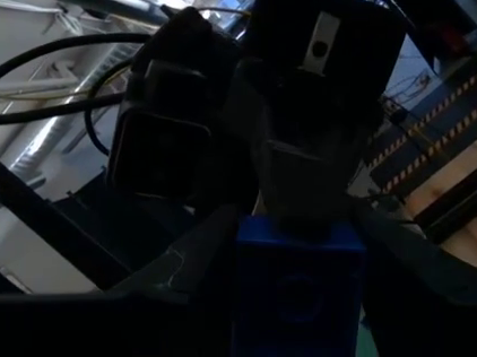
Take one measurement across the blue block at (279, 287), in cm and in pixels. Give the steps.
Real size ≈ 2.7 cm
Endpoints: (236, 286), (359, 291)
Size in the image = √((359 − 236)² + (291 − 286)²) = 123 px
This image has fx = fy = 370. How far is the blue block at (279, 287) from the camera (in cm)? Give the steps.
Distance = focal length × real size / size in the image = 370 × 2.7 / 123 = 8.1 cm
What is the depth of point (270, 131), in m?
0.127
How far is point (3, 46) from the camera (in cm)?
322.3
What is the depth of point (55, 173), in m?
4.439
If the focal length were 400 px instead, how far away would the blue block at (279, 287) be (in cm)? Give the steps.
Distance = focal length × real size / size in the image = 400 × 2.7 / 123 = 8.8 cm
